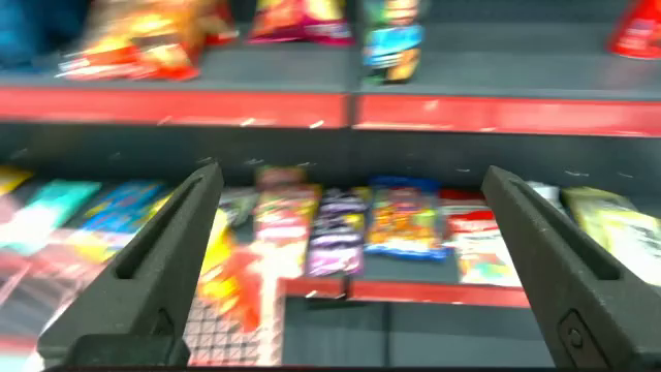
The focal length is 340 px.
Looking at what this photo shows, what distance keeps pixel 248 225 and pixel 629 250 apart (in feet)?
2.743

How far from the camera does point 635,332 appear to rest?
6.6cm

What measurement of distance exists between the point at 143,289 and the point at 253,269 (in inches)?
16.49

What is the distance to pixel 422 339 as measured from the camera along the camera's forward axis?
99.0 cm

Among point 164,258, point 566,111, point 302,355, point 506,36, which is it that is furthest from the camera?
point 302,355

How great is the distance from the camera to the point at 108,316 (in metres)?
0.070

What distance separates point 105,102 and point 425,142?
63.7 cm

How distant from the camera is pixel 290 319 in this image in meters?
1.025

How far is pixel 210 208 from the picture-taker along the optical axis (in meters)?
0.118

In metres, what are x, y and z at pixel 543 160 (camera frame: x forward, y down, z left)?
(0.827, -0.080, -0.534)

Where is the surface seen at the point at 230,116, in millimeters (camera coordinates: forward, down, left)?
(433, -98, 125)

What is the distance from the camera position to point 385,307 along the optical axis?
1048 millimetres

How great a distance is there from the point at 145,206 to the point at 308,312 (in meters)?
0.557

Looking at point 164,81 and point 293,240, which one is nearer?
point 164,81

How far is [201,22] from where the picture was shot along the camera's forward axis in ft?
1.752

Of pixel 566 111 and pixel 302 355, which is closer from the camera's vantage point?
pixel 566 111

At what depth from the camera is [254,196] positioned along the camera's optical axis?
847mm

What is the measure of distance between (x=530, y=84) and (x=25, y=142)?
3.642ft

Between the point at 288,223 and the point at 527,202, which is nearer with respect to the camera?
the point at 527,202

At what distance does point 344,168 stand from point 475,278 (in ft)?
1.306

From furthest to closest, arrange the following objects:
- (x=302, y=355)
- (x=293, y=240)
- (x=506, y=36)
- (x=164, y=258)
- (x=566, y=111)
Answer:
(x=302, y=355) > (x=293, y=240) > (x=506, y=36) > (x=566, y=111) > (x=164, y=258)

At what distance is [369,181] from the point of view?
0.866 metres

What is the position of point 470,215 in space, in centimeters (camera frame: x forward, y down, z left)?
(75.7, 5.1, -32.1)
